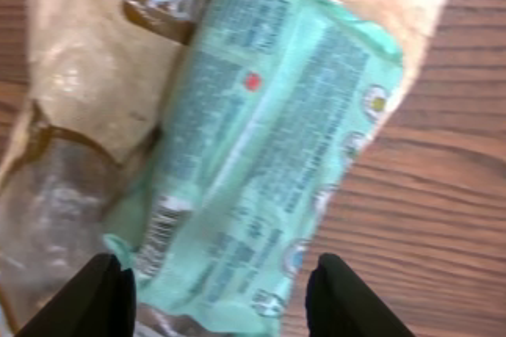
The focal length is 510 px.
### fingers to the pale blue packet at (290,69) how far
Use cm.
Straight-line range from the fingertips to the pale blue packet at (290,69): 7.9 centimetres.

